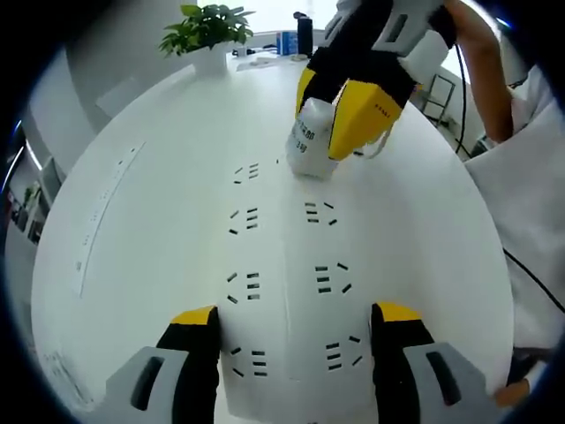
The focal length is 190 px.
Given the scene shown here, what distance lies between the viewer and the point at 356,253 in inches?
5.57

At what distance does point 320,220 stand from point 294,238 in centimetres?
2.2

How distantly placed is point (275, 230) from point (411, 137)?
280 millimetres

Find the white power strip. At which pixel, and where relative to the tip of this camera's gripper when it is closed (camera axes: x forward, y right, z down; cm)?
(287, 265), offset (-2.3, 0.1, -2.4)

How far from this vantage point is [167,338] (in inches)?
2.39

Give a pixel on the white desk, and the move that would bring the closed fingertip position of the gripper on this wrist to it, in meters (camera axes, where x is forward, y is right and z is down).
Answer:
[141,230], offset (0.033, -0.160, -0.037)

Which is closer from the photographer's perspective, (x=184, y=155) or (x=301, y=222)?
(x=301, y=222)

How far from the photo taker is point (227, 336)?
0.084 meters

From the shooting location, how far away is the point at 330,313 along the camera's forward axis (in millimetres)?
89

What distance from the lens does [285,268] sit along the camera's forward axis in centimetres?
10.0

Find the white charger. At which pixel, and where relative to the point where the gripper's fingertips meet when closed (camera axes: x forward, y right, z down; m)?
(311, 141), offset (-0.008, 0.017, -0.101)

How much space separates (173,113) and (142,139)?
96 millimetres

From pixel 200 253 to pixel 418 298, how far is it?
0.188 m

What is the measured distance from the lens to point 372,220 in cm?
15.7

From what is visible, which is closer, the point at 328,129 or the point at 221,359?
the point at 221,359

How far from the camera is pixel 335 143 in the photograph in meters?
0.093

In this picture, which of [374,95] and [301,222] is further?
[301,222]

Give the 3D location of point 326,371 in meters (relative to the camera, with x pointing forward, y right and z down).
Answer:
(0.072, 0.019, 0.080)

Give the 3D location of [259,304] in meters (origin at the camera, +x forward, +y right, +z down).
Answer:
(0.092, -0.016, 0.046)

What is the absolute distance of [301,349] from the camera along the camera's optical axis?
7.8 centimetres
